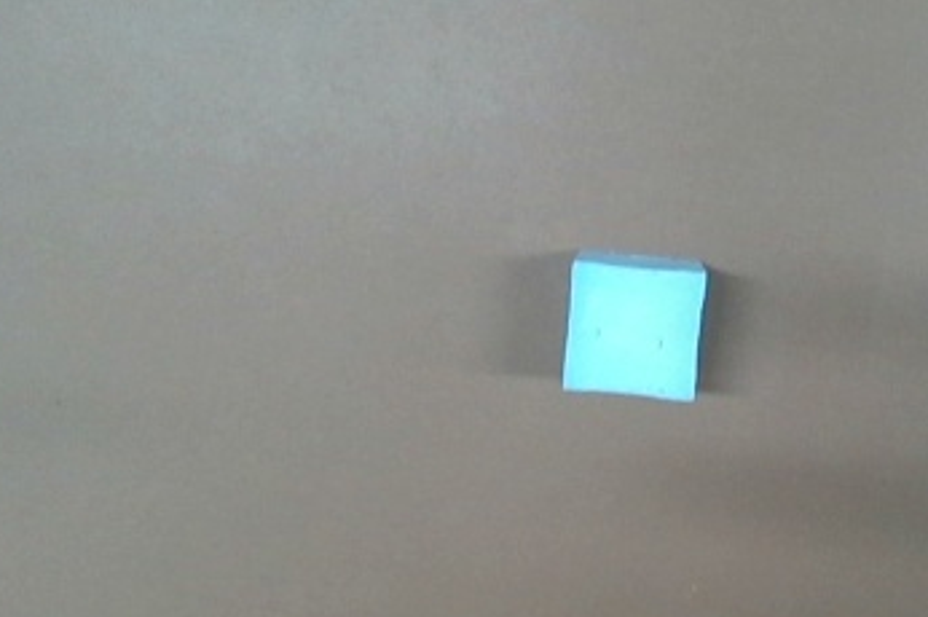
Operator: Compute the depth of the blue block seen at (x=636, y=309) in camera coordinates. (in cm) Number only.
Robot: 47.3
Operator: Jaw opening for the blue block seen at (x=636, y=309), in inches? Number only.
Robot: 2.3
